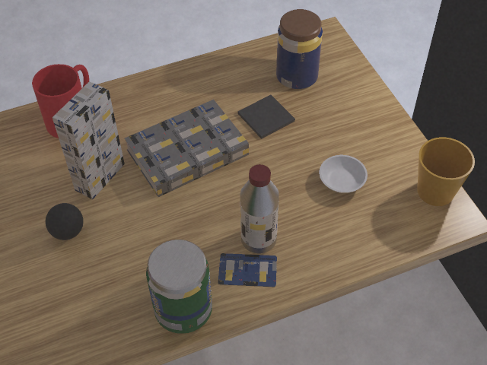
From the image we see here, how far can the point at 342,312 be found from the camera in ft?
6.16

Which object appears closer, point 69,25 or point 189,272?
point 189,272

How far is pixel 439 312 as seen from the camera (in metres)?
1.88

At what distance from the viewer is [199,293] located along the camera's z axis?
3.210 feet

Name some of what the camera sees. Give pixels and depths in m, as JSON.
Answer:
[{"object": "bottle", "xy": [259, 211], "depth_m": 1.043}, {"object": "card", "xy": [247, 270], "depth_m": 1.112}]

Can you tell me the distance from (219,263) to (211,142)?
21.7cm

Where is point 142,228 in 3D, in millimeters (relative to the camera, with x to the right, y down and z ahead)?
(-158, 72, 1161)

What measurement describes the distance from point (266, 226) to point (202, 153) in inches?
7.97

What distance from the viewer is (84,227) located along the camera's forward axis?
1.16m

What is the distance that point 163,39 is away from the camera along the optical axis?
2505 mm

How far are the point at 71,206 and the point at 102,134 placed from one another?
4.72 inches

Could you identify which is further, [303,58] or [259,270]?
[303,58]

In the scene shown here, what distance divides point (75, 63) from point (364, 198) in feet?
4.96

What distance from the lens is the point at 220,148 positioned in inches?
48.02

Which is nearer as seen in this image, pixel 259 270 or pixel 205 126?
pixel 259 270

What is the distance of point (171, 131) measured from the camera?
124.3 centimetres

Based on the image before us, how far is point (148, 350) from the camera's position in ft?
3.40

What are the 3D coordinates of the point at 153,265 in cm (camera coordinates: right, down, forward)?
(-11.8, 10.9, 97.3)
